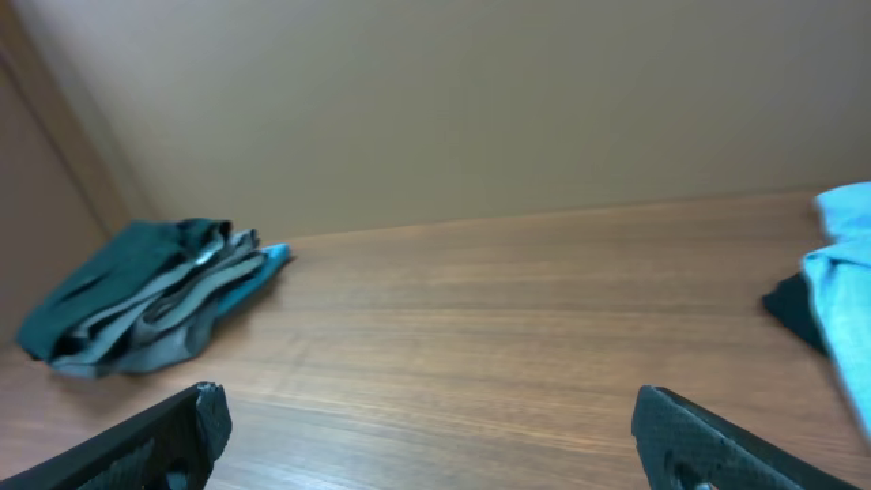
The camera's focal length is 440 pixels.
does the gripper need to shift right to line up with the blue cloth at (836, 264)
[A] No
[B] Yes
B
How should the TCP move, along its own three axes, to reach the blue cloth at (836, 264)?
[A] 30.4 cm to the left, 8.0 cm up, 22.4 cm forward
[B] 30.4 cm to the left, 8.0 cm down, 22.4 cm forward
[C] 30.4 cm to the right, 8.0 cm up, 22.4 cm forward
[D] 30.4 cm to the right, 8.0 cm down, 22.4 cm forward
D
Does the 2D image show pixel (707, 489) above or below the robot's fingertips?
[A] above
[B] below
B
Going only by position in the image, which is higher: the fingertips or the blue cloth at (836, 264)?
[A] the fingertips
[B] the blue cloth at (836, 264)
B
